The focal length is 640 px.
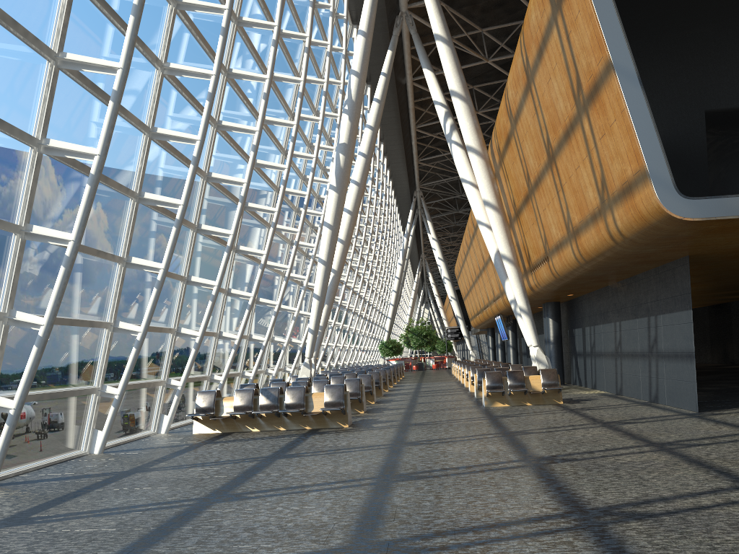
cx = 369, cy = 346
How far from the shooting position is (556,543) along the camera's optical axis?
4.57 meters

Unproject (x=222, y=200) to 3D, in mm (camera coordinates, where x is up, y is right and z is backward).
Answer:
(3389, -3427, -14846)

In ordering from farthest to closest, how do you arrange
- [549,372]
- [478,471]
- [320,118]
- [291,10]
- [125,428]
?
[320,118] → [291,10] → [549,372] → [125,428] → [478,471]

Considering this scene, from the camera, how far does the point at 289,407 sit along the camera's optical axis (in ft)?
42.7

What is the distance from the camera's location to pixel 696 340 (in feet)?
123

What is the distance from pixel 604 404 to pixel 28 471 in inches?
468

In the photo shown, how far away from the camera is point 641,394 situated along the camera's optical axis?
15.4 m

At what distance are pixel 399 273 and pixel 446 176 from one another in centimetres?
1032

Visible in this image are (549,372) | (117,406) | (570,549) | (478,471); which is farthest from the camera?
(549,372)

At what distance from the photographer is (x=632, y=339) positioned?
15.9 meters

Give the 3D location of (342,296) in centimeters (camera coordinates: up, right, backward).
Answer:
(231, -125, -2948)

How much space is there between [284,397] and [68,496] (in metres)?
6.23

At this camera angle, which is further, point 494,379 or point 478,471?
point 494,379

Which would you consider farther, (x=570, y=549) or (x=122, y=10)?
(x=122, y=10)

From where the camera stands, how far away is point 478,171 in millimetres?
19130

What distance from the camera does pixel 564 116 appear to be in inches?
455

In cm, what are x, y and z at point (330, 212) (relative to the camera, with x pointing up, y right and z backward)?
(414, -120, -1971)

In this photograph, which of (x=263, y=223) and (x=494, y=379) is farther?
(x=263, y=223)

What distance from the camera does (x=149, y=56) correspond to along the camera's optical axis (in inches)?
408

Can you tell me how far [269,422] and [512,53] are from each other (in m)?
28.2

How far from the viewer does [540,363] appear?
2026 centimetres

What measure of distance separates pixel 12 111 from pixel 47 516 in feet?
15.8

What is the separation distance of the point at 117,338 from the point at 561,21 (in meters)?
9.15
